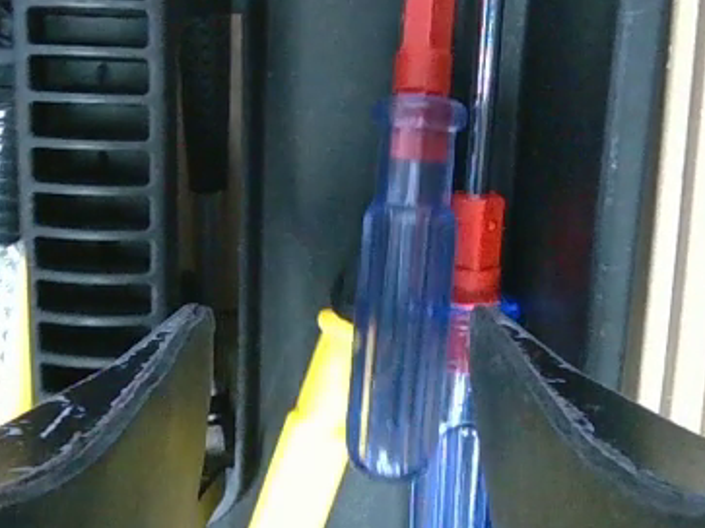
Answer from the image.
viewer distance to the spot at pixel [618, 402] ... 9.7 centimeters
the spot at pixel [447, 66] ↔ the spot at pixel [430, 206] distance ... 3.1 centimeters
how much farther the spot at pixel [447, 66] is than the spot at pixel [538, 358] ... 4.7 centimeters
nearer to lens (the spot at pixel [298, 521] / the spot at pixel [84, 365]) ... the spot at pixel [84, 365]
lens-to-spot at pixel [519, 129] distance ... 17.7 centimeters
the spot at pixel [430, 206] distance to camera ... 16.1 centimeters
